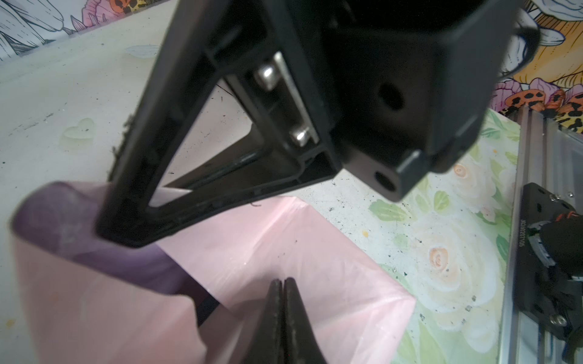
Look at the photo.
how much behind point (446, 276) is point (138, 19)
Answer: 0.133 meters.
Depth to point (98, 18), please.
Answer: 0.383 meters.
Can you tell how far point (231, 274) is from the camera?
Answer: 0.101 meters.
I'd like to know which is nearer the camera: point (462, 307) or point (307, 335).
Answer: Point (307, 335).
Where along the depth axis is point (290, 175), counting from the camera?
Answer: 0.073 meters.
